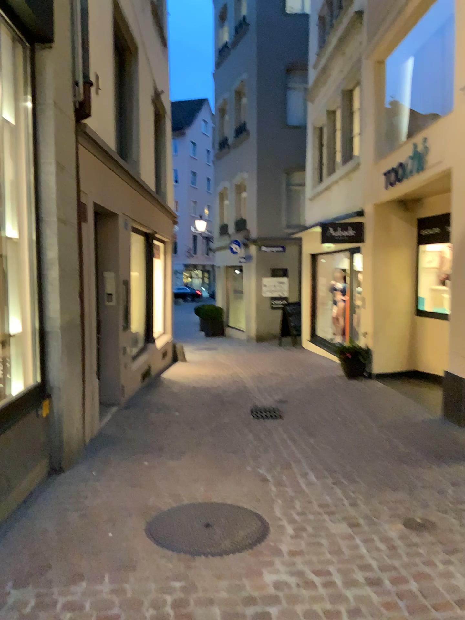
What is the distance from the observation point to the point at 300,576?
2.51m

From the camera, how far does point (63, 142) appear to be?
385cm

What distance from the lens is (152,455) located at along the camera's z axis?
455cm

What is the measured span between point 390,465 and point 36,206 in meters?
3.48

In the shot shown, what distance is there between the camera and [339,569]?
2.57 metres

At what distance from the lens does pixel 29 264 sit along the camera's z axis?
3840mm

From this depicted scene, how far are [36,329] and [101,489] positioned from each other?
1.28 meters

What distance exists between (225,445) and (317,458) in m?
0.89

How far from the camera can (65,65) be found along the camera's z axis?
3770mm

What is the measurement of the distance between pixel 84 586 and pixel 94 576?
0.09 metres

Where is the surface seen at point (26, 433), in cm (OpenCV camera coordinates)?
(-136, 87, 342)

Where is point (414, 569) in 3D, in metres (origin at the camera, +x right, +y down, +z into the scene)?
(0.90, 1.32, 2.55)

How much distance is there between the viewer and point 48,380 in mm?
3830

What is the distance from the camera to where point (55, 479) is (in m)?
3.84

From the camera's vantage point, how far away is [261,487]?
149 inches

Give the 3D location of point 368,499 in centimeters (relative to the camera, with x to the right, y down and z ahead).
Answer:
(94, 134, 354)

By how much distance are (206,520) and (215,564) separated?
0.48 metres
